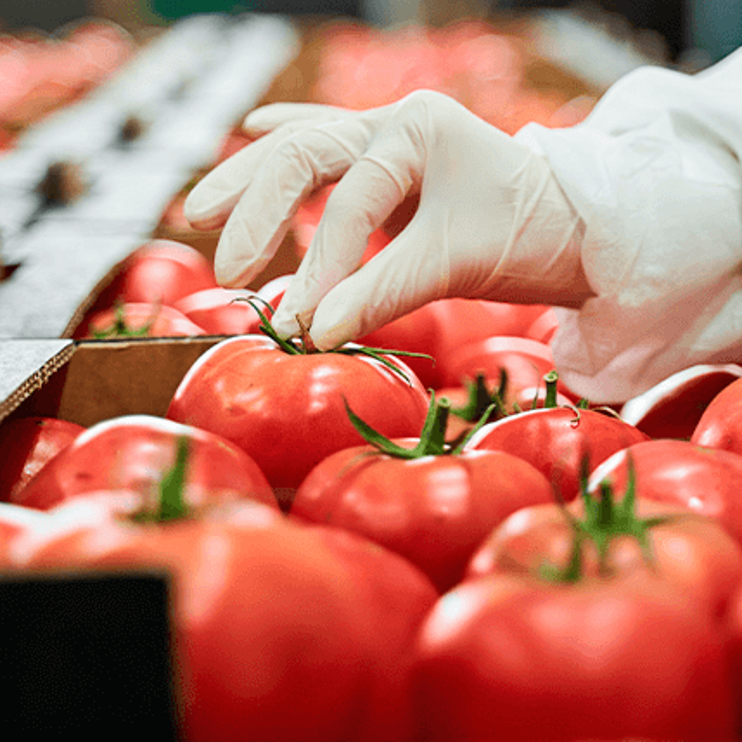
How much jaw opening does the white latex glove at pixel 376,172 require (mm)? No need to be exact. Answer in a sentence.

The width across the white latex glove at pixel 376,172 works out to 91 mm.

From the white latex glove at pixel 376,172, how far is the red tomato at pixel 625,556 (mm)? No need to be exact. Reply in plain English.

Straight-line distance, the white latex glove at pixel 376,172 to the red tomato at pixel 625,556: 244 mm.

